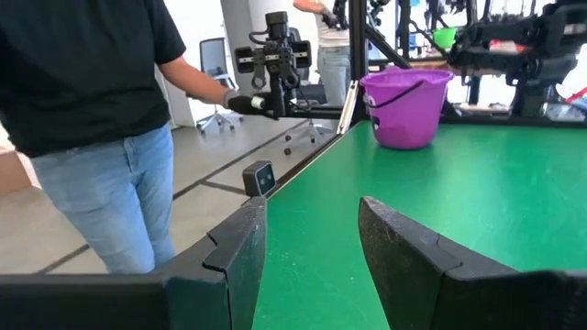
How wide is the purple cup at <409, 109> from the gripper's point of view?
13.1 cm
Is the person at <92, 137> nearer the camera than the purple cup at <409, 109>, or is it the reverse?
The purple cup
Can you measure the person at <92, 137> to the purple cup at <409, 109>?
63.0 cm
